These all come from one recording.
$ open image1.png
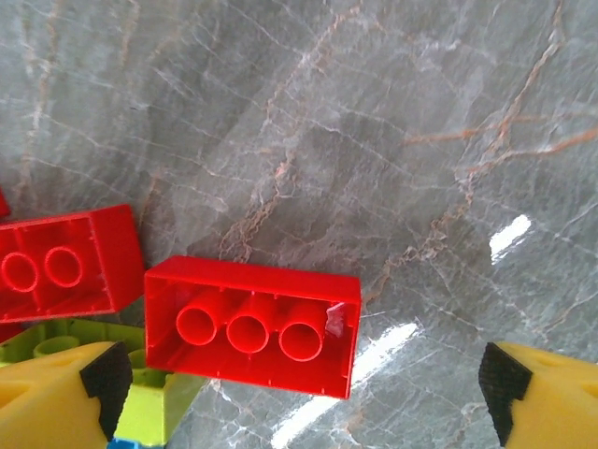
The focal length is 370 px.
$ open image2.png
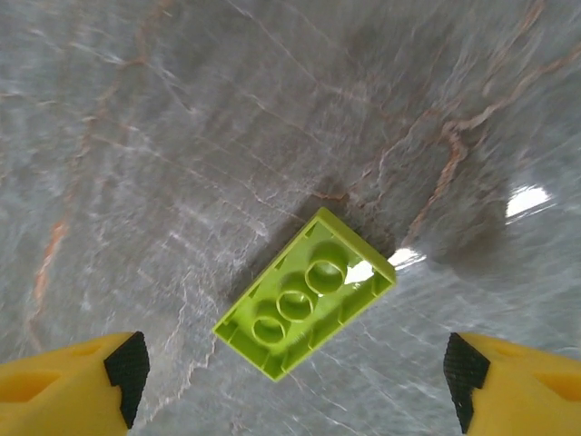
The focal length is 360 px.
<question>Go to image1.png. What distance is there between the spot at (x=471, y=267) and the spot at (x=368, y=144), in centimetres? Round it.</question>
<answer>About 5cm apart.</answer>
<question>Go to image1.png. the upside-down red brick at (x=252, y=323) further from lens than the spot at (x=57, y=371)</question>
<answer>Yep.</answer>
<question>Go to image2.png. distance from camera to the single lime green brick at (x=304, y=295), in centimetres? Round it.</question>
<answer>Roughly 12cm.</answer>
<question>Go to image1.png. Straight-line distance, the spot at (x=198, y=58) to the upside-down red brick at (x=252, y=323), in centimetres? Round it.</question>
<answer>Just about 9cm.</answer>
